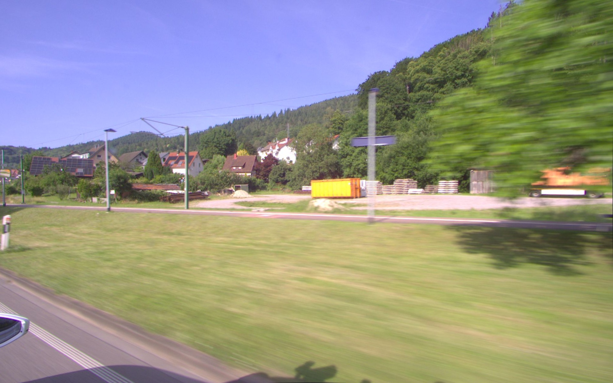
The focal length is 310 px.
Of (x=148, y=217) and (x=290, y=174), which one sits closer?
(x=148, y=217)

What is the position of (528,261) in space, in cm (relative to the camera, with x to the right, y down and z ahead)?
(529, 147, 748)

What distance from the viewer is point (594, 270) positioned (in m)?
6.74

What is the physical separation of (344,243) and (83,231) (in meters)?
12.5

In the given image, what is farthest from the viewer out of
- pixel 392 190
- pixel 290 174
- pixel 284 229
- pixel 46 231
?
pixel 290 174

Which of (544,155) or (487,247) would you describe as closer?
(544,155)

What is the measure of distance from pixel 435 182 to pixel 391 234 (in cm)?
5395

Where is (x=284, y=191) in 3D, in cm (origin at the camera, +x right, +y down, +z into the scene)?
(-560, -137, 7862)

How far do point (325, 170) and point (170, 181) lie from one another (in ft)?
116

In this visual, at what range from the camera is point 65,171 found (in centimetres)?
7593

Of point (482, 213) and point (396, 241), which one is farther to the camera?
point (482, 213)

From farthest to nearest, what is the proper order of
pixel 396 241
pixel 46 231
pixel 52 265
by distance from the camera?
1. pixel 46 231
2. pixel 396 241
3. pixel 52 265

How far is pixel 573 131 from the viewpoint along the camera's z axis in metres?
4.18

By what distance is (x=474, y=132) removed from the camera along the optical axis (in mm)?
5307

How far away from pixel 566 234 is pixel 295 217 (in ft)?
29.1

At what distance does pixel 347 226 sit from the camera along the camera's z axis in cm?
1108

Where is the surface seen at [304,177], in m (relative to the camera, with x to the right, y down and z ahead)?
(-0.72, -4.70, 77.46)

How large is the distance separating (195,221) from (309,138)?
67756 mm

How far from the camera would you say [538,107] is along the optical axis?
4.84 m

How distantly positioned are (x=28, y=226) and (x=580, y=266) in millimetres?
23723

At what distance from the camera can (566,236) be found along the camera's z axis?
27.5 feet

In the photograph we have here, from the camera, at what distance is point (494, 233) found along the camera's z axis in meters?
9.08

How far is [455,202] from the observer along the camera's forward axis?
3164 centimetres
